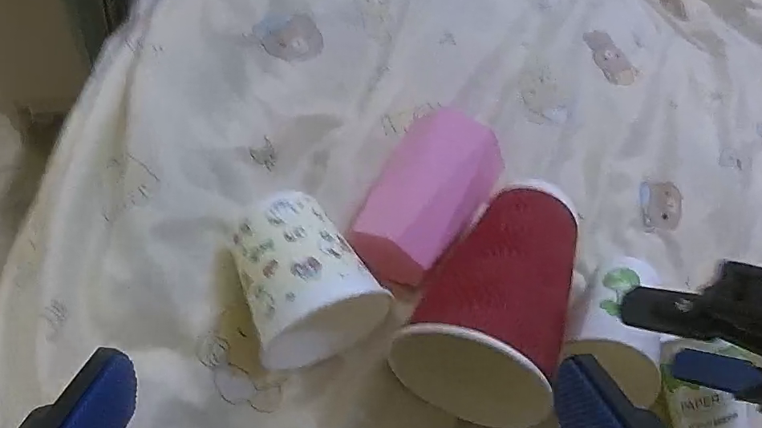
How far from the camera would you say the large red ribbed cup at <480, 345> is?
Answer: Approx. 8 in.
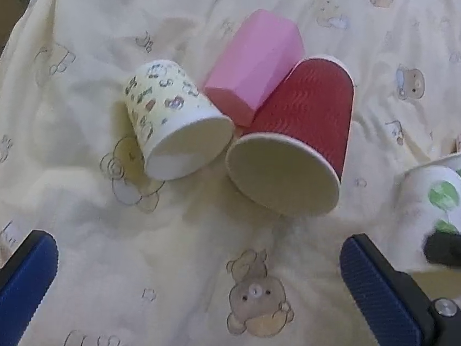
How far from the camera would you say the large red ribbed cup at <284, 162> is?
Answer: Approx. 8 in.
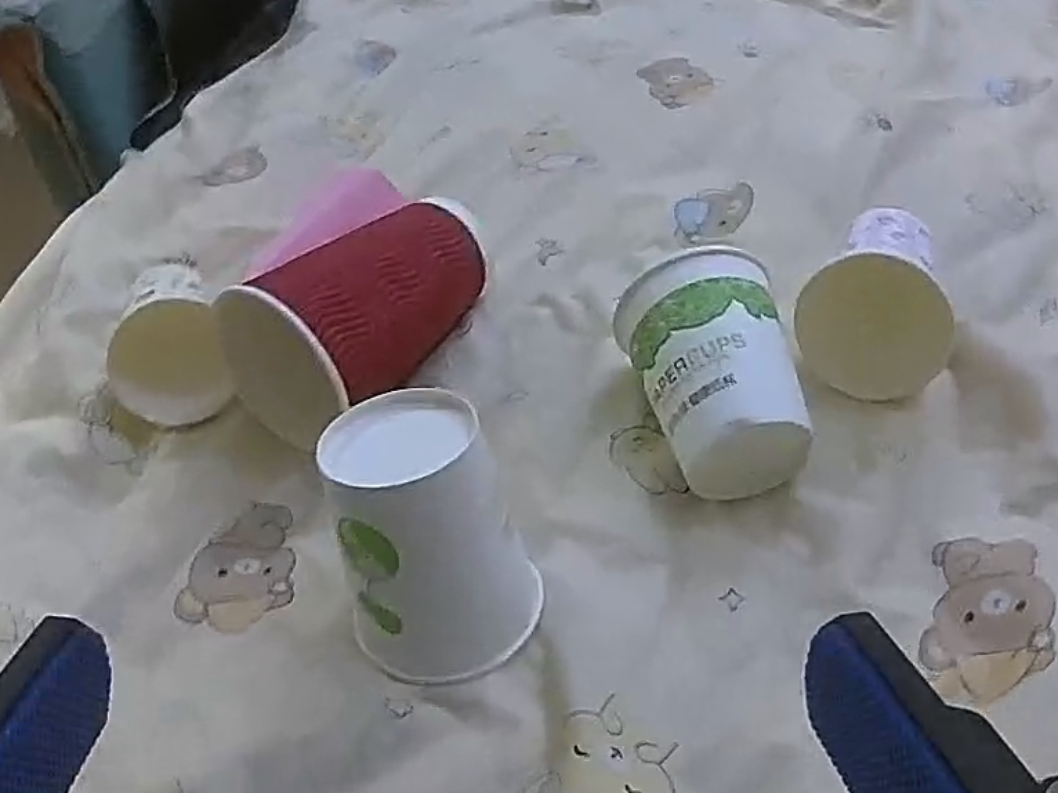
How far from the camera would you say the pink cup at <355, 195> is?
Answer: Approx. 18 in.
